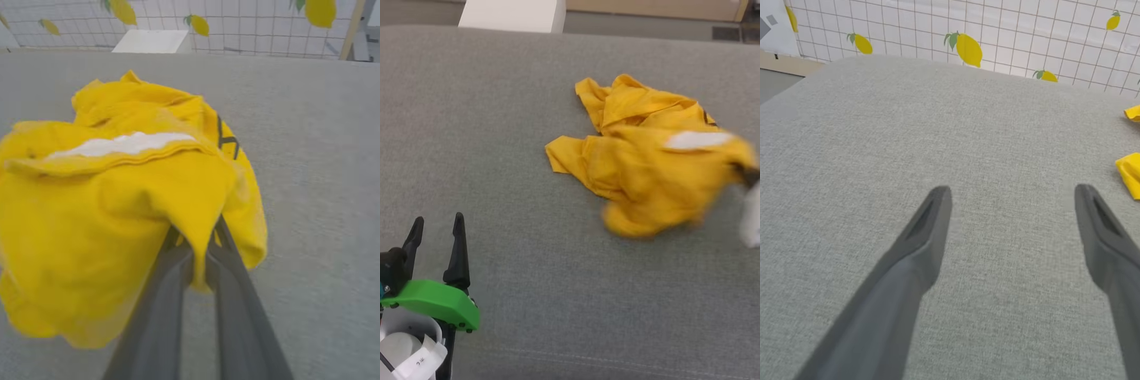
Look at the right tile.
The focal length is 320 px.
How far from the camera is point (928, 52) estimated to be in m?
0.923

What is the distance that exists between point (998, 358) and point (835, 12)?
103.3cm

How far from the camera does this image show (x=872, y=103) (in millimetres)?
343

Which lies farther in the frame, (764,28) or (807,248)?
(764,28)

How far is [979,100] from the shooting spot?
35.3cm

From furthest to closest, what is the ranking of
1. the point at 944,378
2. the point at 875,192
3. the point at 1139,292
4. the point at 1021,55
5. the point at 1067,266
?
the point at 1021,55, the point at 875,192, the point at 1067,266, the point at 944,378, the point at 1139,292

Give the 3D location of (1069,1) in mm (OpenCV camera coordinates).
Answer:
(302, -483, 726)

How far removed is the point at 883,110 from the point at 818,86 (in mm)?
110

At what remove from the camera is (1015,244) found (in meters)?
0.212

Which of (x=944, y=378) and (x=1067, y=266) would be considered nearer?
(x=944, y=378)

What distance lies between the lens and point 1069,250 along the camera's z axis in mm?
207

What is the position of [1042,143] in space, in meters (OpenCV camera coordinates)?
(0.089, -0.046, 0.290)

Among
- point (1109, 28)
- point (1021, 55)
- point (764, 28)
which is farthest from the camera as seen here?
point (764, 28)

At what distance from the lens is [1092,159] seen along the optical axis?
273 mm

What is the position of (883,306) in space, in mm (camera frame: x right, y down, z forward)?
(-14, 25, 70)

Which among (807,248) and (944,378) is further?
(807,248)

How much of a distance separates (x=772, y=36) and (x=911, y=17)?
482 mm

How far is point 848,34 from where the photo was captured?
96.1 cm

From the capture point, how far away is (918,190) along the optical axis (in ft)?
0.807

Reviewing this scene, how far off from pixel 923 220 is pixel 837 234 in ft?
0.477

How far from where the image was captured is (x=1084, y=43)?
0.779 meters

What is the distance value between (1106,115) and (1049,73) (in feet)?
1.925

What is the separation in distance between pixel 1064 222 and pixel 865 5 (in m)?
0.916
